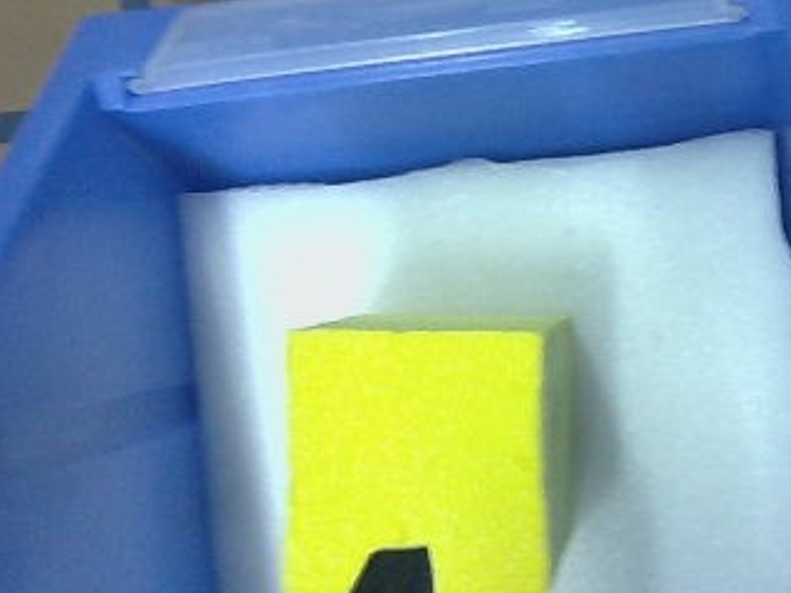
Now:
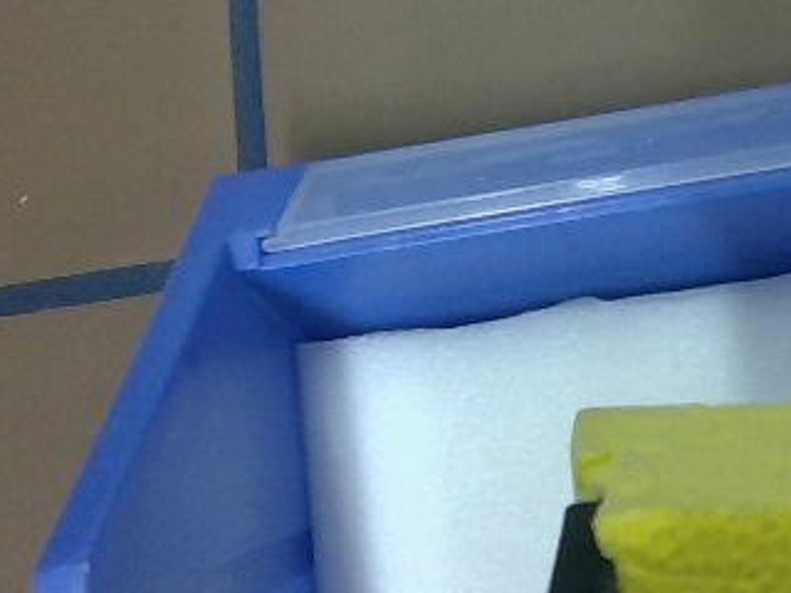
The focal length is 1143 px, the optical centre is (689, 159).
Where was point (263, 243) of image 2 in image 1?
[129, 84]
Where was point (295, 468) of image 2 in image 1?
[173, 319]
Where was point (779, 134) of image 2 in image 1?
out of view
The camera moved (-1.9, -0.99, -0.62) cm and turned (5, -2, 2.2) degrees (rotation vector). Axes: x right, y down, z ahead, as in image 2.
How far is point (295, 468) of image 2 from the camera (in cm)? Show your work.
Match in image 1: (173, 319)
Lens distortion: small
Corrected for the turn = (173, 319) rotated by (-5, 2, -2.2) degrees = (221, 438)
Parallax in x = 221 − 295 = -74 px
Pixels from centre = 221 − 689 = -468 px
Depth = (focal length × move right − pixels from centre × move ahead) ÷ parallax = (1143 × (-1.9) − (-468) × (-0.62)) ÷ (-74) = (-2171.7 − 290.16) ÷ (-74) = -2461.86 ÷ (-74) = 33.3 cm
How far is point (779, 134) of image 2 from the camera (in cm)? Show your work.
Match in image 1: out of view, so can't triangulate
Depth by eye ≈ 30.4 cm
